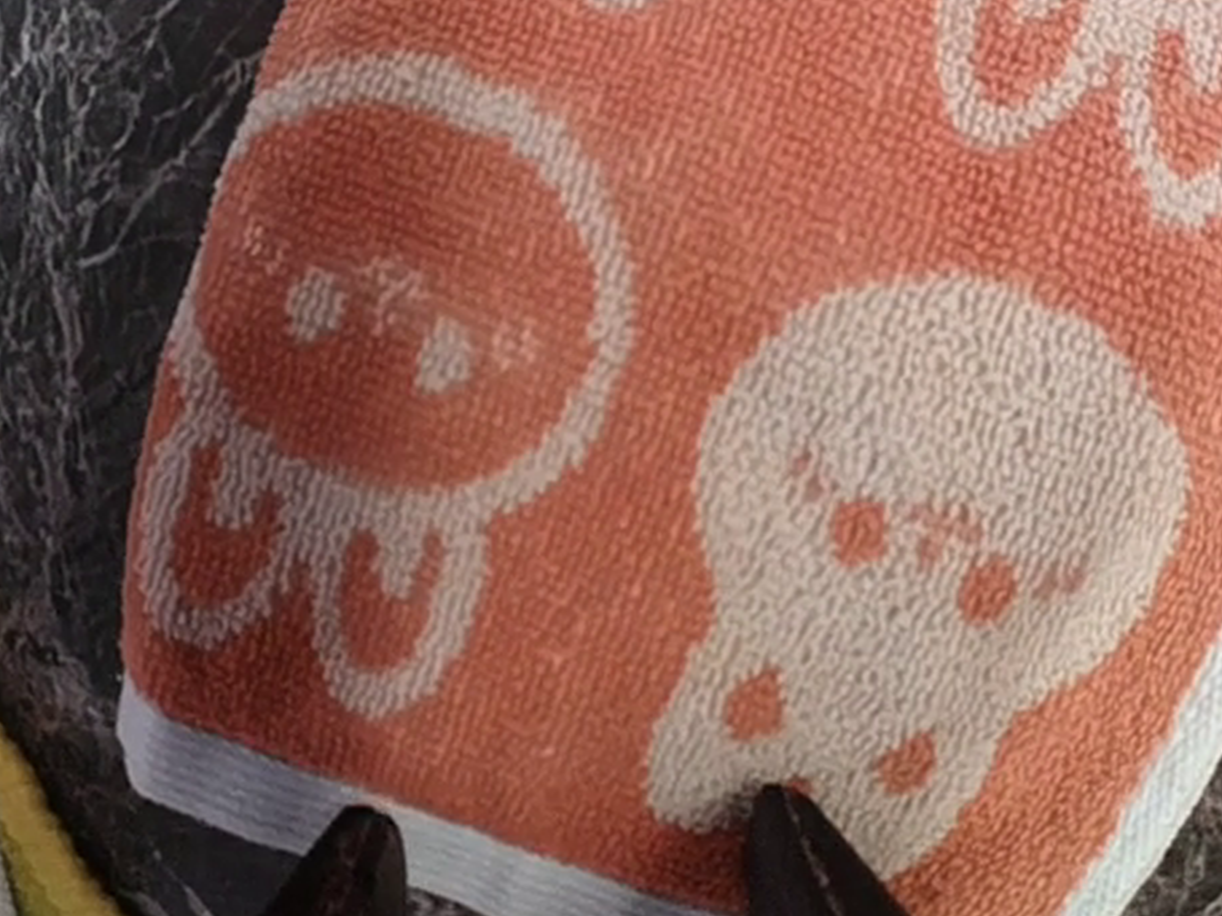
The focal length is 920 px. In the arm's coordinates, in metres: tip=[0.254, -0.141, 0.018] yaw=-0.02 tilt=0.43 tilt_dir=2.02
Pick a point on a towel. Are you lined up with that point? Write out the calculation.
Towel: at (788, 310)
Spot straight below the gripper: (582, 829)
Error right in the picture ≈ 0.022 m
Error up in the picture ≈ 0.058 m
Picture right, in the arm's axes = (cos(yaw), sin(yaw)) = (cos(-0.02), sin(-0.02)) = (1.000, -0.020)
Picture up, in the arm's axes = (-sin(yaw), cos(yaw)) = (0.020, 1.000)
Move = error right * picture right + error up * picture up = 0.022 * (1.000, -0.020) + 0.058 * (0.020, 1.000) = (0.023, 0.058) m
New position = tip + move = (0.254, -0.141) + (0.023, 0.058) = (0.277, -0.083) m
Distance to move = sqrt(0.023^2 + 0.058^2) = 0.062 m
Lined up (within 0.02 m)? 0.062 >= 0.02, so no
